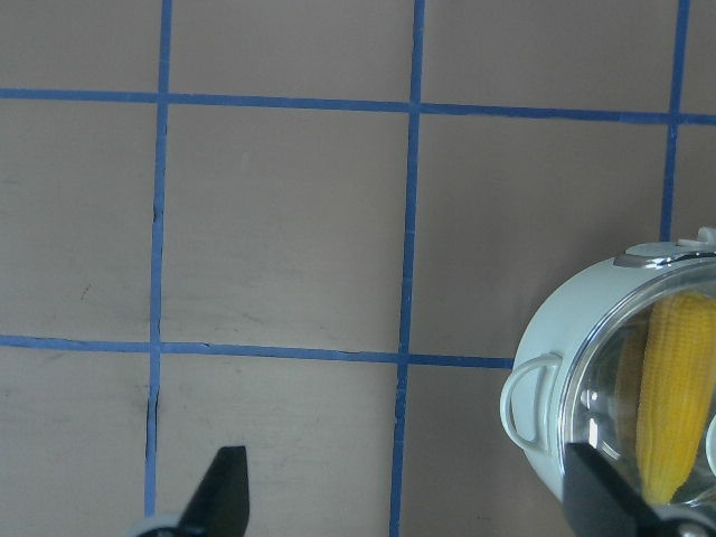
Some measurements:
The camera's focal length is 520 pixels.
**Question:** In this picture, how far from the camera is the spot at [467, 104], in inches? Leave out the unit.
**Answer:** 19.2

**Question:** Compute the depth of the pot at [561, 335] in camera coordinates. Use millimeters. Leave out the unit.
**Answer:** 397

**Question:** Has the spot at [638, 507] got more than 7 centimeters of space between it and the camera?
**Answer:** yes

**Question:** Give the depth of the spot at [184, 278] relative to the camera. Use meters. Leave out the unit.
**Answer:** 0.499

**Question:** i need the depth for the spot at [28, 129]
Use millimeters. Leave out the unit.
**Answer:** 496

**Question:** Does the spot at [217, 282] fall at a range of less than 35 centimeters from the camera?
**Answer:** no

